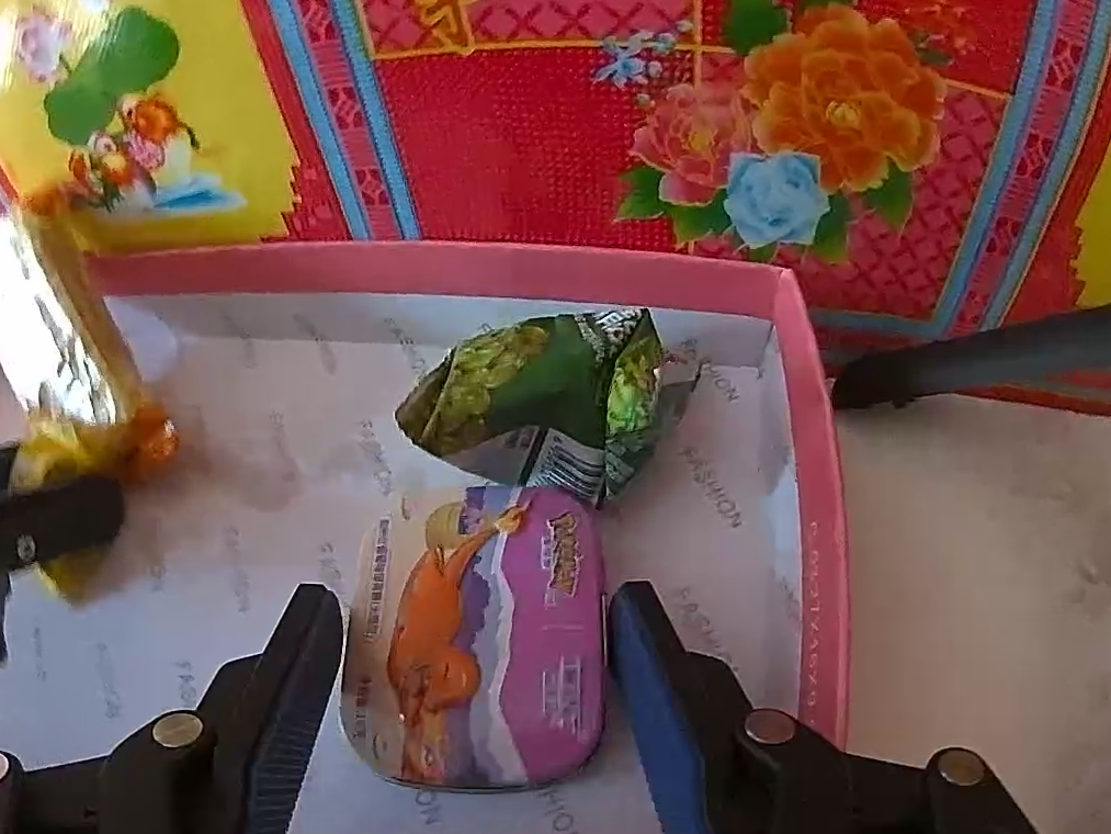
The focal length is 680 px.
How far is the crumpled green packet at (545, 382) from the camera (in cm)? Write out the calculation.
Physical size ≈ 3.5 cm
Edges: (522, 486), (561, 312)
Size in pixels = √((561 − 522)² + (486 − 312)²) = 178 px
Distance = focal length × physical size / size in pixels = 680 × 3.5 / 178 = 13.4 cm
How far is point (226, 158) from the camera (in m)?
0.152
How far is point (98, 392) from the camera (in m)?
0.144
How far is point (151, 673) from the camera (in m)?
0.136
